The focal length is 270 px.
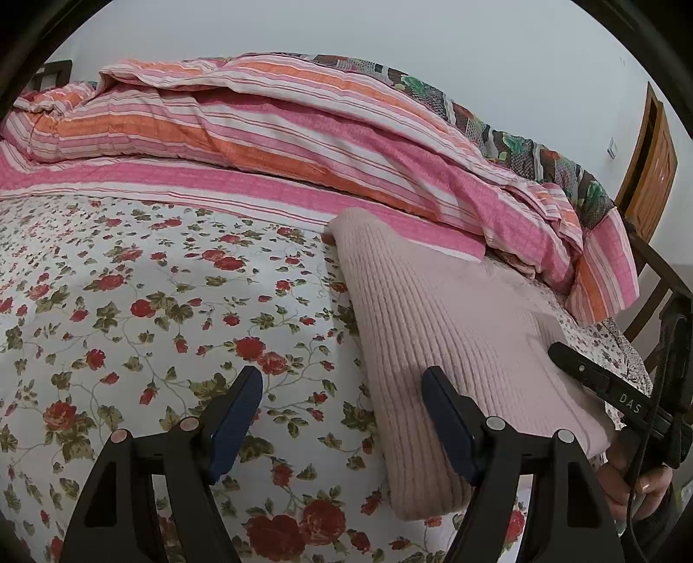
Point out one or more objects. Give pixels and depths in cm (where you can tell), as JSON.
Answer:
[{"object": "dark flowered blanket", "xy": [520, 139], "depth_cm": 46.0}, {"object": "bed", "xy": [130, 277], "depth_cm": 15.2}, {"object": "folded pink sweater", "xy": [438, 329], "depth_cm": 14.4}, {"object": "wooden door", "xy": [650, 173]}, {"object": "striped quilt", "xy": [269, 130], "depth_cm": 29.7}]

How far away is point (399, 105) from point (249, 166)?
0.247 meters

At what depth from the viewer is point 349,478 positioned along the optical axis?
0.104m

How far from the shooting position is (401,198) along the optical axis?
1.251ft

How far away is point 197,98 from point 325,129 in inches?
7.95

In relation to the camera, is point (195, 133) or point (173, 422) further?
point (195, 133)

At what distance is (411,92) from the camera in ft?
1.248

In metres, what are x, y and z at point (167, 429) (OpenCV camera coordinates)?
(-0.080, 0.059, 0.092)

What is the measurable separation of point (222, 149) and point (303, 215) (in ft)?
0.519

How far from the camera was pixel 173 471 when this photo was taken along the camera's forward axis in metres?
0.049

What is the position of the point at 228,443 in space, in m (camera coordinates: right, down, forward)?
(-0.037, 0.046, 0.072)

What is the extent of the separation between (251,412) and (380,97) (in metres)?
0.425

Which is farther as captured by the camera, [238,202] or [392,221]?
[392,221]

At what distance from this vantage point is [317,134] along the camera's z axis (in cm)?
31.0

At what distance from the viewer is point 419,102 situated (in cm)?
37.4

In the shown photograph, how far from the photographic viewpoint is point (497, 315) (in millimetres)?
182

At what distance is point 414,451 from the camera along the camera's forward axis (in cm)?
9.6
